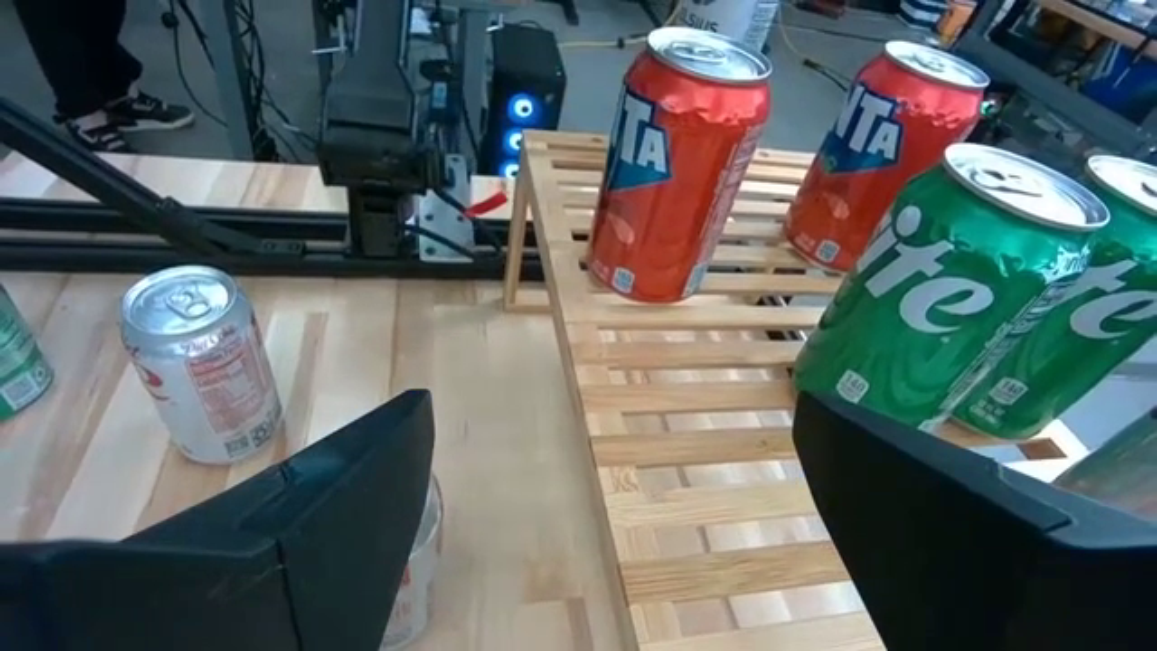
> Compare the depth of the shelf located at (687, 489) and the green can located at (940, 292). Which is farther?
shelf
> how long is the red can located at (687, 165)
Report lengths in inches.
5
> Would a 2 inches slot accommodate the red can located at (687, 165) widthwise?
no
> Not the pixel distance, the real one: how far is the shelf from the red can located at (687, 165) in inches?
5
